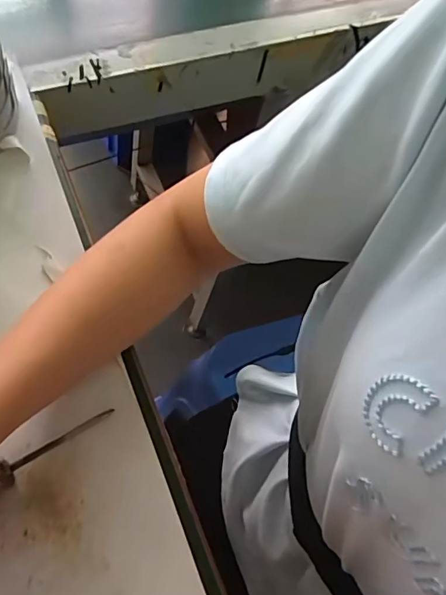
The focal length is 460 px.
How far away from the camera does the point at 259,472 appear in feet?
1.306

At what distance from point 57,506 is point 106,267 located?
0.148 metres

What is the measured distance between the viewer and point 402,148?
0.205m

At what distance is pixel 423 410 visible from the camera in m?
0.188

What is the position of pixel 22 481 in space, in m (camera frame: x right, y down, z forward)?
(-0.124, 0.113, 0.250)

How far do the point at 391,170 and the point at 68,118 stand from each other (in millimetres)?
356

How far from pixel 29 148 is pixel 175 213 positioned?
0.164 metres

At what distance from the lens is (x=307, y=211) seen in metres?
0.248

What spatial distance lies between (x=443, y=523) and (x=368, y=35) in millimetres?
522

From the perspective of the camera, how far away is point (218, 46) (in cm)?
48.9

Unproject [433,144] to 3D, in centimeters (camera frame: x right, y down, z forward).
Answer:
(7.4, -5.5, 19.6)

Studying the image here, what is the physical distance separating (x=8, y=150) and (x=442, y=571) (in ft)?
1.282

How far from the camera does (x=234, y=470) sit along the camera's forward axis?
423 mm

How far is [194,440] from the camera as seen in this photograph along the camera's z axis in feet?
1.856

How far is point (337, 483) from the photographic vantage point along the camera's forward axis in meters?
0.240

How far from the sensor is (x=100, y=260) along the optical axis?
0.271m

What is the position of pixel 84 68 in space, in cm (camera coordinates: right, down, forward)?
(-13.7, -21.3, 43.2)
